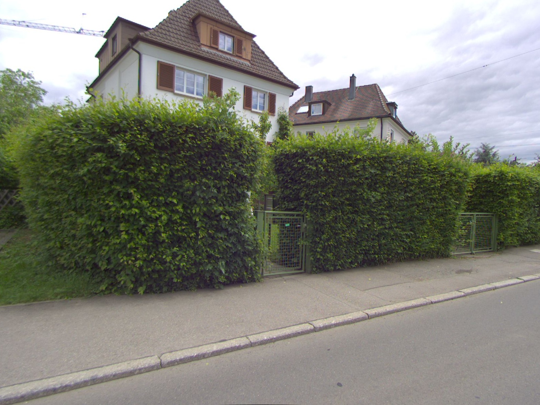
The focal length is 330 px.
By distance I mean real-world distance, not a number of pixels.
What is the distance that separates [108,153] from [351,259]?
16.6 ft

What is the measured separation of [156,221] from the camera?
4.74 m

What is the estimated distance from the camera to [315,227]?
6585 millimetres

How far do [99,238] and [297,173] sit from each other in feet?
12.4

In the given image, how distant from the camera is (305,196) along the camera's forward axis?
661 cm

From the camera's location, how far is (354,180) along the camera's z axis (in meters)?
6.71

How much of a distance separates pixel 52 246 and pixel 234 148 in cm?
345

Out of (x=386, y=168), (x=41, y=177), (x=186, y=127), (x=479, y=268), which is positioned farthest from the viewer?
(x=479, y=268)

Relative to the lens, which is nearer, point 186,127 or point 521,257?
point 186,127

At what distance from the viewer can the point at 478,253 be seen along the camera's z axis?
963 centimetres

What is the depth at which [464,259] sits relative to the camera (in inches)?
341

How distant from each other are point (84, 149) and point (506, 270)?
8.89 metres

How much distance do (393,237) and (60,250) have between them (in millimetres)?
6721

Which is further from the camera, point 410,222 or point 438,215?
point 438,215

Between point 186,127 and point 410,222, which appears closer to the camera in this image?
point 186,127

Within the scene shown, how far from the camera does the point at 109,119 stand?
4.56m

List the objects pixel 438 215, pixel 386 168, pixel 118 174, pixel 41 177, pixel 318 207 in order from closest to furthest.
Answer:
1. pixel 118 174
2. pixel 41 177
3. pixel 318 207
4. pixel 386 168
5. pixel 438 215

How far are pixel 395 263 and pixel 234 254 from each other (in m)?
4.02

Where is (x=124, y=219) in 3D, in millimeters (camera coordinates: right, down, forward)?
(-2069, 234, 4672)

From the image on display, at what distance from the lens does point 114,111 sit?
461cm

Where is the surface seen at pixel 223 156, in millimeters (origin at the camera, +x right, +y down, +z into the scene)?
(-735, -700, 5226)

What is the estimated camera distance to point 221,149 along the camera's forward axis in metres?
5.16

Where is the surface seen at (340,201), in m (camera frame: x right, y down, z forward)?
(1.42, -0.03, 6.75)
